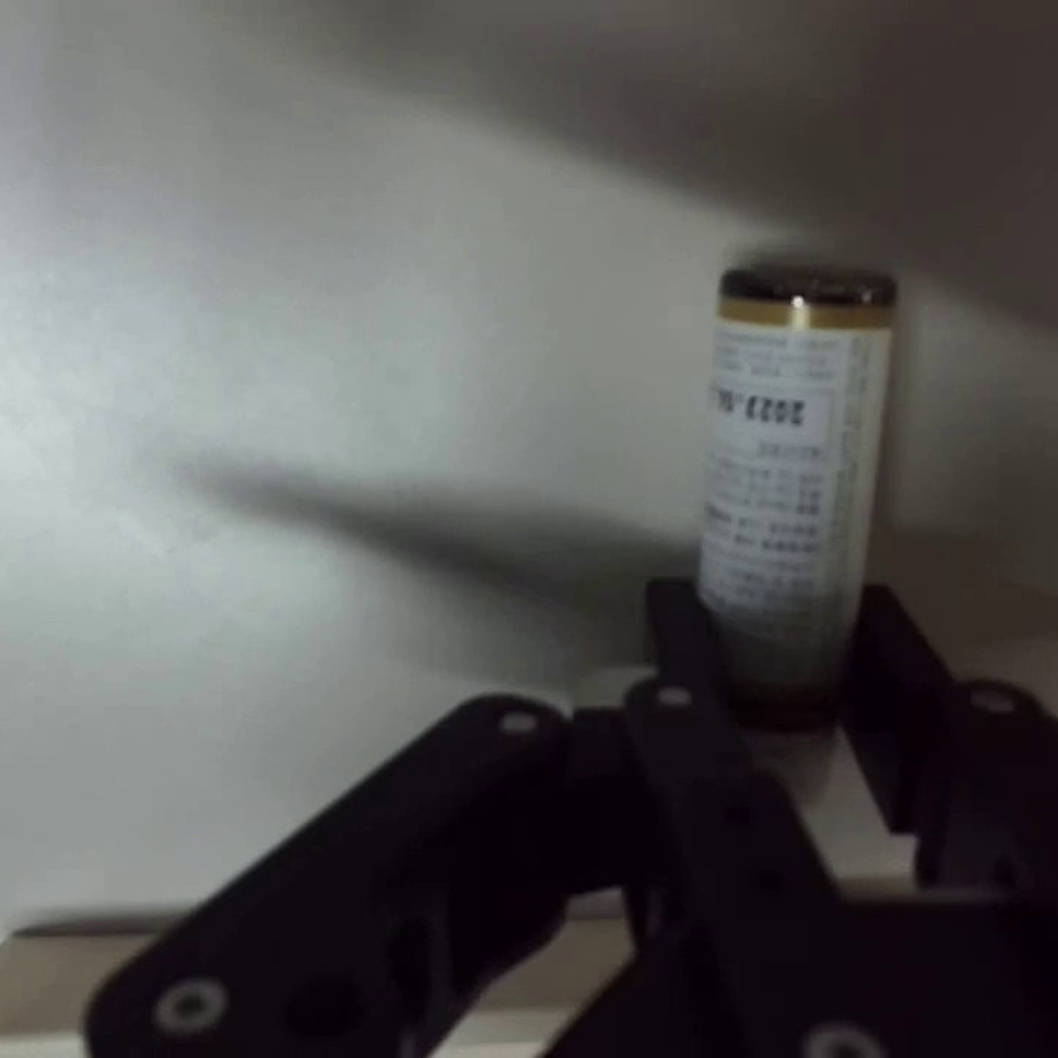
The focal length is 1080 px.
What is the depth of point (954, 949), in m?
0.09
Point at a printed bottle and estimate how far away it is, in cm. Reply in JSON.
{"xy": [794, 440], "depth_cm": 14.3}
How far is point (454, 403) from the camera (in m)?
0.16
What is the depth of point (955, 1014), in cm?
8.3
